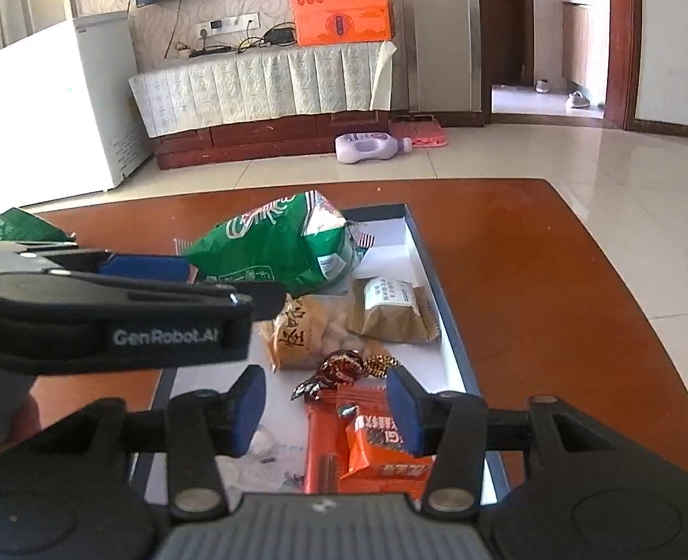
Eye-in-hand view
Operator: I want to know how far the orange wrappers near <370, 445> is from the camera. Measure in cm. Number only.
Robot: 18.9
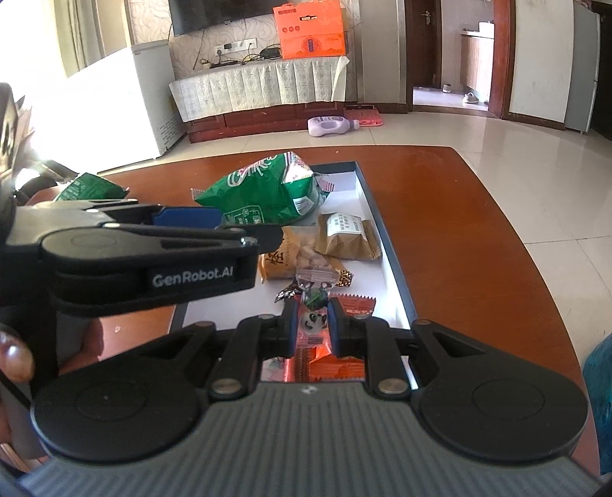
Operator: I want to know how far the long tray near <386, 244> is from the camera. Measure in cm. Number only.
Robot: 22.6
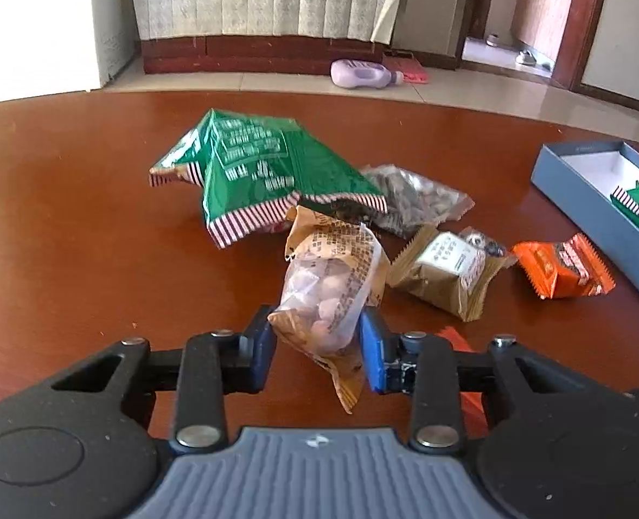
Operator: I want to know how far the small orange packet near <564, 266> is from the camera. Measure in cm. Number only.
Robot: 23.5
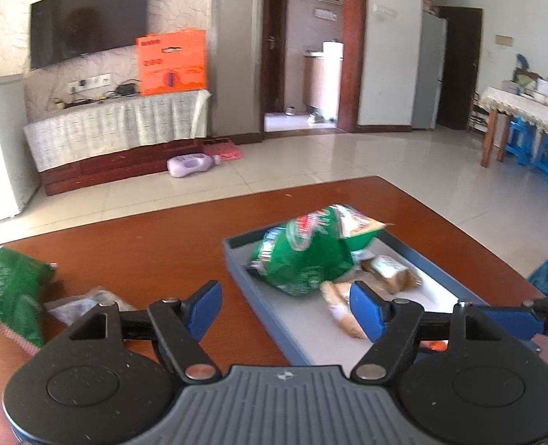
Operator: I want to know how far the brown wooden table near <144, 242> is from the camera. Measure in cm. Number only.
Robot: 36.4
